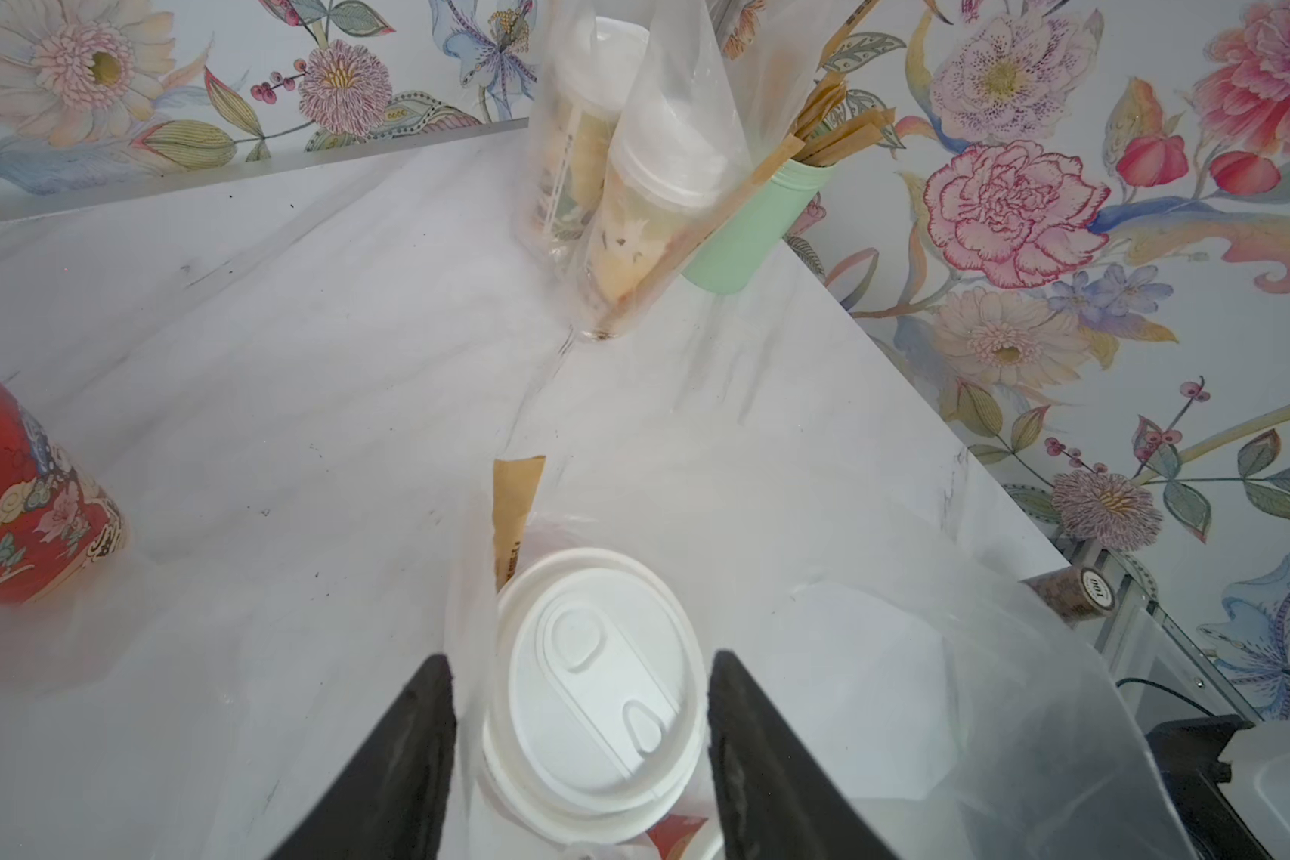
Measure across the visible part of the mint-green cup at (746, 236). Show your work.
True size: about 14.6 cm
Edges: (705, 289), (803, 164)
Size in the image = sqrt((803 - 705)^2 + (289 - 164)^2) = 159 px
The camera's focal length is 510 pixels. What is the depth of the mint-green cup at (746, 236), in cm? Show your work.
Depth = focal length * true size / size in the image = 510 * 14.6 / 159 = 46.8 cm
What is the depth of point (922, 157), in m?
0.553
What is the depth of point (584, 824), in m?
0.160
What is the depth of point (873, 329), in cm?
65.8
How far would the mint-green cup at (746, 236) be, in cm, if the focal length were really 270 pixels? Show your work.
Depth = focal length * true size / size in the image = 270 * 14.6 / 159 = 24.8 cm
